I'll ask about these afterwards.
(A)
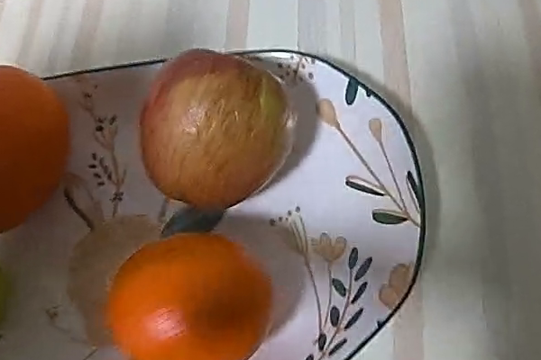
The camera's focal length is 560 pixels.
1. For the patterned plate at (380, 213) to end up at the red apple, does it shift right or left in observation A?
Left.
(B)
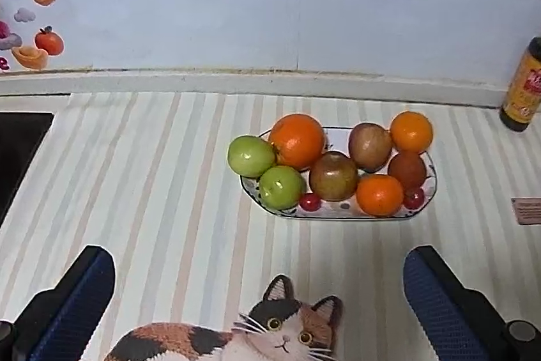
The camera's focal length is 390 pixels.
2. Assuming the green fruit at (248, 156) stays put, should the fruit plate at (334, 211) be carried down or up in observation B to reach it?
Up.
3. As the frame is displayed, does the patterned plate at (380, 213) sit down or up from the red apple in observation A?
Down.
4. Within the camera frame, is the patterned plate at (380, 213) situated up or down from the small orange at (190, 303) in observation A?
Up.
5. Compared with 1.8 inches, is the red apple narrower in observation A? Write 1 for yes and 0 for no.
0
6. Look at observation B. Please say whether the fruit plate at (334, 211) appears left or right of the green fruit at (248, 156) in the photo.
Right.
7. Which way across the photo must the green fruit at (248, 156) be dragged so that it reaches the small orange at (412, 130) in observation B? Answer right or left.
Right.
